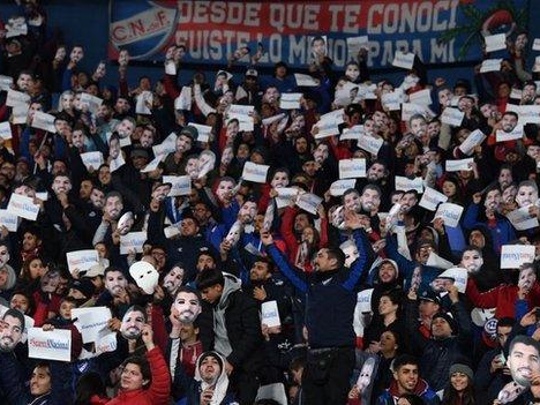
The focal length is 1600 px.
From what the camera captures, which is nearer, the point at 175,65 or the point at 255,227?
the point at 255,227

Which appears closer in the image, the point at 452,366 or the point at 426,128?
the point at 452,366

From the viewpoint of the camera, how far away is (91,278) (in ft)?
47.2

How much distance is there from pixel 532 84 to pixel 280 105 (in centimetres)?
299

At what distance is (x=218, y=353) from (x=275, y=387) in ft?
2.75

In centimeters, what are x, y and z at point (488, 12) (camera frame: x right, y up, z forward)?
(300, 261, 2190)

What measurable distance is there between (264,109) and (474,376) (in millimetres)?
8013

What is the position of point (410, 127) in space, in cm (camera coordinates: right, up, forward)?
(160, 86, 1823)

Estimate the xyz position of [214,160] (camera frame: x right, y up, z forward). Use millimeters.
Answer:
(-608, 451, 17361)

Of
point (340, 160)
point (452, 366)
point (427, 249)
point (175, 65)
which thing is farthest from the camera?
point (175, 65)

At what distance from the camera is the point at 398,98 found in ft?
62.4

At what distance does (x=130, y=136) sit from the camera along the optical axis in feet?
62.3

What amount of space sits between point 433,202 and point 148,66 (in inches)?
327

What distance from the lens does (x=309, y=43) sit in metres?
22.7

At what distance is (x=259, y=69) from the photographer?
897 inches

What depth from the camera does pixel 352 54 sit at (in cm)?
2203

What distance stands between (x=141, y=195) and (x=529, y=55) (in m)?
6.50

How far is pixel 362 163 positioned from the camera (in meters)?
17.0

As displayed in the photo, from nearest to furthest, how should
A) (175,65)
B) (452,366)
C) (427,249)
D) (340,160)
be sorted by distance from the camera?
(452,366) → (427,249) → (340,160) → (175,65)

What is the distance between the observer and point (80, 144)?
60.4ft

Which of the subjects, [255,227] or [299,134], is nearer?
[255,227]

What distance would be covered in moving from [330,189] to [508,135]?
2120 mm

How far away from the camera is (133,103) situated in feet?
67.7
